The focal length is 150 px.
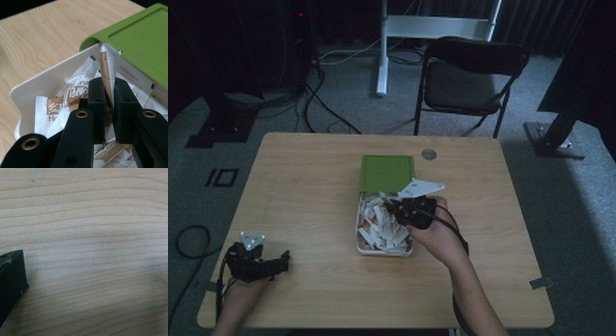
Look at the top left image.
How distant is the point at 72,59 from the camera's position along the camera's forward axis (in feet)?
0.544

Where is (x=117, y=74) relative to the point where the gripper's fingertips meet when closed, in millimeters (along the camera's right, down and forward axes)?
(32, -19, 94)

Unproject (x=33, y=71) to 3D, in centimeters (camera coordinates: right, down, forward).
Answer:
(-10.1, -2.5, 31.2)

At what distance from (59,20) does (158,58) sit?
1.119ft

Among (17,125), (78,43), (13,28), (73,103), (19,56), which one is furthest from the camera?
(13,28)

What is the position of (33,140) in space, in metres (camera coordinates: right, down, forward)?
(-0.020, 0.022, 0.062)

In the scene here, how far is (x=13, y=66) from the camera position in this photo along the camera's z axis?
1.055 feet

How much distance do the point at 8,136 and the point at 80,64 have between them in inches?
6.25

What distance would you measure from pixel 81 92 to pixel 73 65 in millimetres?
35

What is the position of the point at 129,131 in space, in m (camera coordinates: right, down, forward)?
(0.024, 0.025, 0.079)

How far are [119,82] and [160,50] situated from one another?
0.085 m

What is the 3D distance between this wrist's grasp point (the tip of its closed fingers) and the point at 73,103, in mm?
57

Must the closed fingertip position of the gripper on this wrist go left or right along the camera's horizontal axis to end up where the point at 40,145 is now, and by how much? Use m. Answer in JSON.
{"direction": "left", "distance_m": 0.031}

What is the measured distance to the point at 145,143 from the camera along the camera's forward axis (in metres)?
0.063

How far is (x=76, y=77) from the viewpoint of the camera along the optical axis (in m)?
0.167

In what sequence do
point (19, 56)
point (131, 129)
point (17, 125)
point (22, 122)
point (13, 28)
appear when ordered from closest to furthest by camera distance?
point (131, 129), point (22, 122), point (17, 125), point (19, 56), point (13, 28)

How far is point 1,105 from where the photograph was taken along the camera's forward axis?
0.265 meters

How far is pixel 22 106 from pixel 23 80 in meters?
0.147

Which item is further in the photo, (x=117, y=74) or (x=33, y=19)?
(x=33, y=19)

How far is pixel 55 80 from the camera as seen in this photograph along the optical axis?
0.562 feet

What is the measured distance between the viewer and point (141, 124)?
0.218 feet

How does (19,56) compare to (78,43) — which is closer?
(19,56)

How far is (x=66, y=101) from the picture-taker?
0.537 ft

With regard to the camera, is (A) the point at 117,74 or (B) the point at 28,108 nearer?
(B) the point at 28,108

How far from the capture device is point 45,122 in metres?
0.168

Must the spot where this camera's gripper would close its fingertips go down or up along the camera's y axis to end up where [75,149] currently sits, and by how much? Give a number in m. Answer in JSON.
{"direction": "down", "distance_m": 0.016}

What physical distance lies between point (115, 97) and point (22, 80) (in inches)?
9.93
